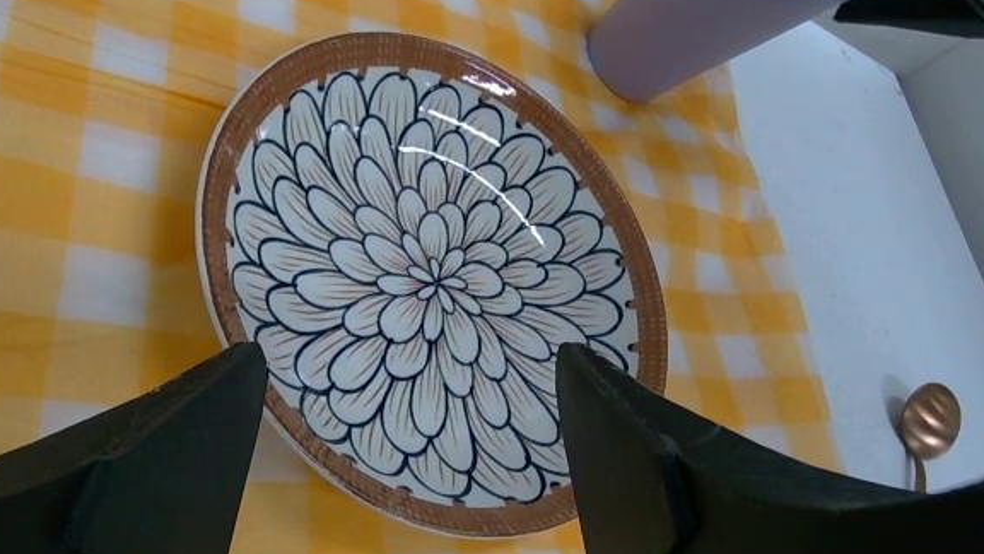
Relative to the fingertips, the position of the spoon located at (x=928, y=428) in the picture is lower.
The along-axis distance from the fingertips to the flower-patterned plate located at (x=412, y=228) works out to 11.4 centimetres.
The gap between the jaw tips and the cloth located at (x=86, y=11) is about 19.5 centimetres.
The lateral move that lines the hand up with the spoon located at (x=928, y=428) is 32.6 centimetres right.
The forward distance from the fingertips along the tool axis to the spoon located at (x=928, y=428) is 11.9 centimetres.
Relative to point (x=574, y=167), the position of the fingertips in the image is lower.
